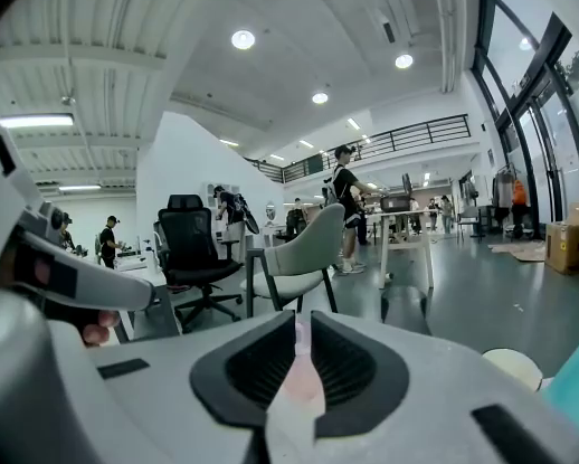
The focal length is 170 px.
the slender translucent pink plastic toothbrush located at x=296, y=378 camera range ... 0.2m.
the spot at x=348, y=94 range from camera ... 4.9m.
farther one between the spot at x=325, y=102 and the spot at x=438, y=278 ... The spot at x=325, y=102.
